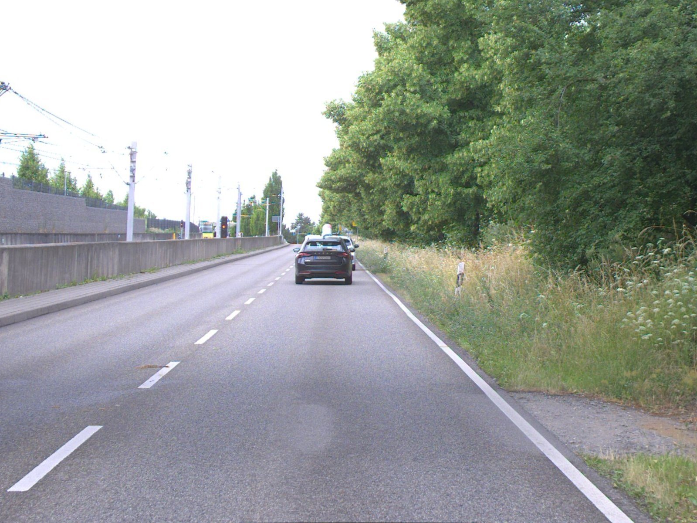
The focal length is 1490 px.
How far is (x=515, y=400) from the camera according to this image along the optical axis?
46.1 ft

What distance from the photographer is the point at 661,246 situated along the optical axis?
21128 mm

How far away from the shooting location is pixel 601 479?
9.60m

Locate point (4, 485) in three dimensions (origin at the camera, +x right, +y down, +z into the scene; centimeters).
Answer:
(-211, 136, 915)

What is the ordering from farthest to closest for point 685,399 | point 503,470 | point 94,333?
point 94,333
point 685,399
point 503,470

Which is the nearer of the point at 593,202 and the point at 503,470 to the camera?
the point at 503,470

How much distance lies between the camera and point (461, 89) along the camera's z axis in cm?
4034

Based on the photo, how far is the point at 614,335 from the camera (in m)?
16.4

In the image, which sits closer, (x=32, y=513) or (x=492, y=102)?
(x=32, y=513)

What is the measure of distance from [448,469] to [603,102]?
42.0 ft

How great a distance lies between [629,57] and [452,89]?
2087 cm

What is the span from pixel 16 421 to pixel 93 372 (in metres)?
4.33

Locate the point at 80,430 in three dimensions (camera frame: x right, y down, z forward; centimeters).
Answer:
(-207, 130, 1154)

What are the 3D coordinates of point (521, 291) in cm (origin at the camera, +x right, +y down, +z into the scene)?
(271, 47, 2337)

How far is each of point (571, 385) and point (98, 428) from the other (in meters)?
5.46

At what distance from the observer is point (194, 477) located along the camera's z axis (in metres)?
9.39

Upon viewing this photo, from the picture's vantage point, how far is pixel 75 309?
95.4 feet

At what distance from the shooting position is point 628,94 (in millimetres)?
19802

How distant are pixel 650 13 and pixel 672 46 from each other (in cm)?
141

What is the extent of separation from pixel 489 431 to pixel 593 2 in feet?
37.9

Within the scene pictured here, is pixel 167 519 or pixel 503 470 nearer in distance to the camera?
pixel 167 519

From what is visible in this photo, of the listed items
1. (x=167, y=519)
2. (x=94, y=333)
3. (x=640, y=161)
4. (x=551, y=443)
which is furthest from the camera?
(x=94, y=333)

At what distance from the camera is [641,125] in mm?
21212
